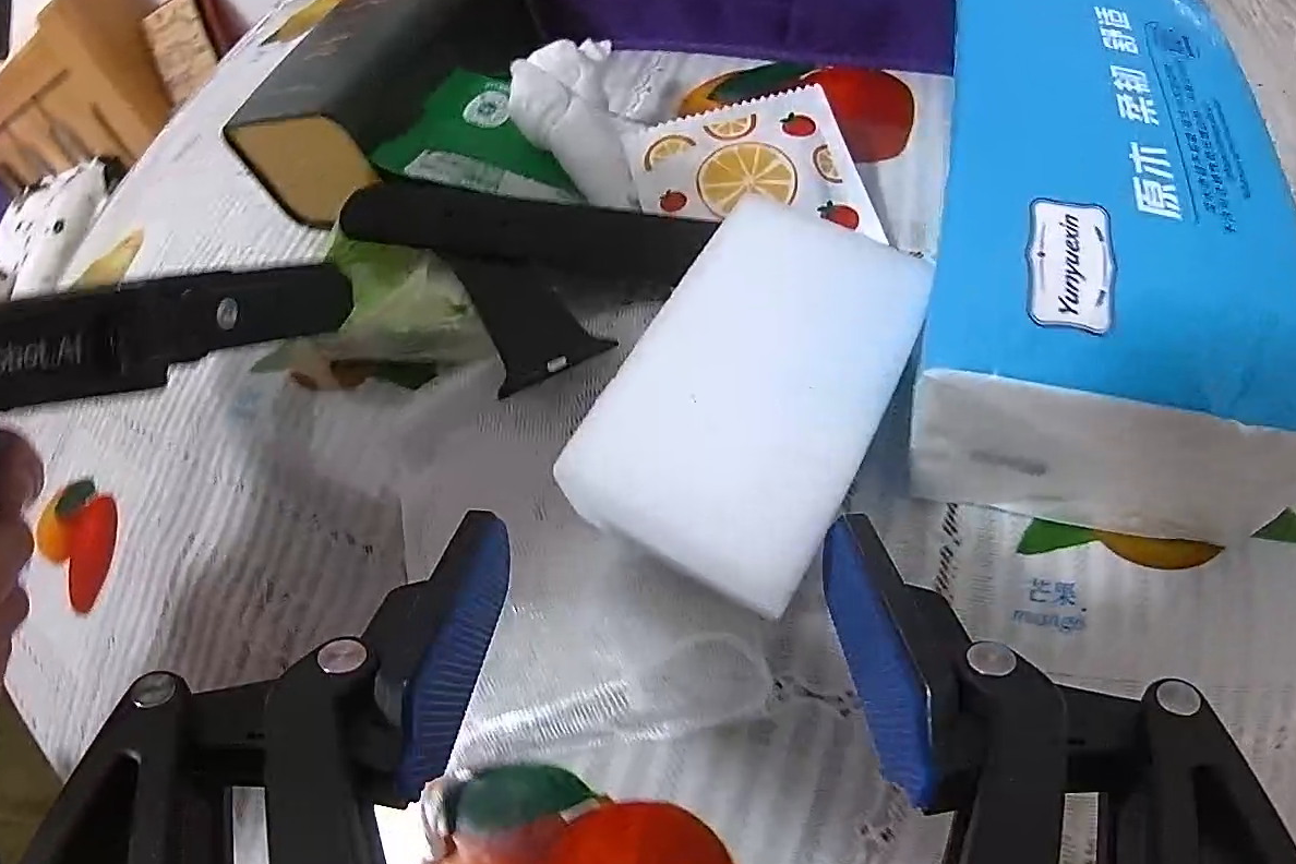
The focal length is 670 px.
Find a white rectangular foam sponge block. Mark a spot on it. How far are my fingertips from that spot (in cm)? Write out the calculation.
Where the fingertips would meet: pixel (671, 540), depth ≈ 12.9 cm
White rectangular foam sponge block: pixel (741, 399), depth ≈ 12.6 cm
Ahead = object depth - fingertip depth = 12.6 - 12.9 = -0.3 cm
Right of the fingertips ≈ 1.3 cm
Down from the fingertips ≈ -2.8 cm
Straight-line distance = sqrt(ahead^2 + right^2 + down^2) = sqrt((-0.3)^2 + 1.3^2 + (-2.8)^2) = 3.1 cm
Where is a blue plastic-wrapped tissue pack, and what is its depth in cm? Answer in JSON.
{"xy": [1134, 225], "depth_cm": 9.9}
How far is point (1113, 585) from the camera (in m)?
0.118
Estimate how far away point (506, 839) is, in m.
0.118
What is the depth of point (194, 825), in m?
0.048
